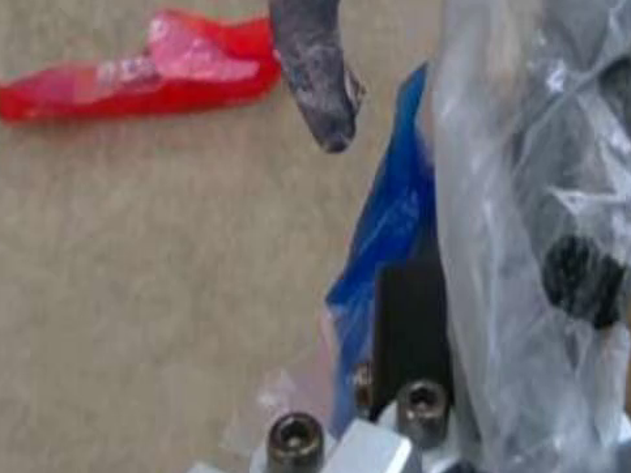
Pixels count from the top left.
1. Next, the distance between the spot at column 69, row 244 and the spot at column 29, row 191. (in cm)
Straight line: 4.2 cm.
2. depth of the spot at column 109, row 79
(in cm)
Close to 51.2 cm.
3. please estimate depth for the spot at column 69, row 244
(in cm)
I'd estimate 48.0 cm.
4. Estimate the camera's range to the spot at column 327, row 230. (in cm)
Roughly 52.6 cm from the viewpoint.
5. Find the real distance, not the image one, between the spot at column 221, row 25 and the spot at column 110, row 231. (in cm)
That's roughly 15.2 cm.
6. How far is the spot at column 29, row 191 from where the picture was taken in cm?
It's about 48.7 cm away.
7. Let me know whether the spot at column 156, row 132 is farther from the camera than 100 cm.
No.
8. Report the depth value at the spot at column 221, row 25. (in cm)
Depth: 53.2 cm.
